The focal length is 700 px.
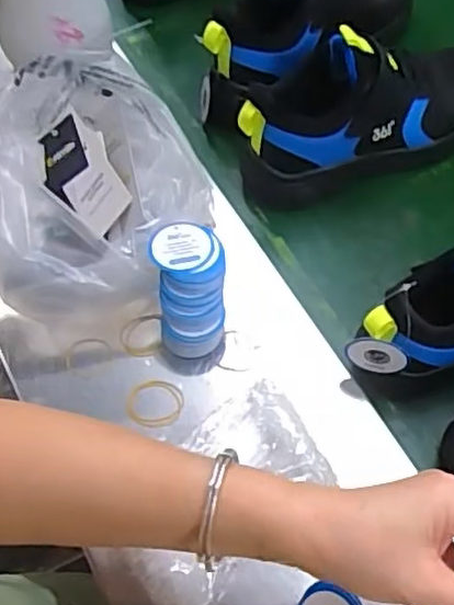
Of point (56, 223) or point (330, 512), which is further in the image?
point (56, 223)

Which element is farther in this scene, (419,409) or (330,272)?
(330,272)

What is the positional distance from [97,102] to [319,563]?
0.450 m

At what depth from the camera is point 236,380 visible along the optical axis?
21.75 inches

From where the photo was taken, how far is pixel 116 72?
23.29 inches

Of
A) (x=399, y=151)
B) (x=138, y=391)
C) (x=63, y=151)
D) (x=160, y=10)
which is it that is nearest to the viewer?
(x=138, y=391)

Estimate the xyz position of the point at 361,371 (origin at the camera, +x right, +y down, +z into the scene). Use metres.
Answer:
(0.109, 0.056, 0.553)

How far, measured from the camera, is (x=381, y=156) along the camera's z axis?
2.246 ft

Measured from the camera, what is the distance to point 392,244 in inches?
25.69

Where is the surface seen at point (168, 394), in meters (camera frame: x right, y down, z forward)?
(-0.045, 0.073, 0.544)

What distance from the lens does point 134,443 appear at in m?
0.380

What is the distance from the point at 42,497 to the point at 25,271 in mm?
224

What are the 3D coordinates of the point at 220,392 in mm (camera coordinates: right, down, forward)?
(-4, 72, 545)

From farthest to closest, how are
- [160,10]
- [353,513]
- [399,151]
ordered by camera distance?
[160,10], [399,151], [353,513]

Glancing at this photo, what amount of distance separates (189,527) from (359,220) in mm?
397

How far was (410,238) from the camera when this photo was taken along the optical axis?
2.147 ft

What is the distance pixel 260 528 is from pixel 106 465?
3.58 inches

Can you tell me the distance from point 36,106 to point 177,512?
1.337 feet

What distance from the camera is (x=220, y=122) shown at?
73.7cm

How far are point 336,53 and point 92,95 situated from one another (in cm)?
21.8

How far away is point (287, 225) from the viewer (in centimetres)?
67.6

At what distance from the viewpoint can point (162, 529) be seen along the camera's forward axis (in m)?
0.366

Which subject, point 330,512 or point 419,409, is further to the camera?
point 419,409
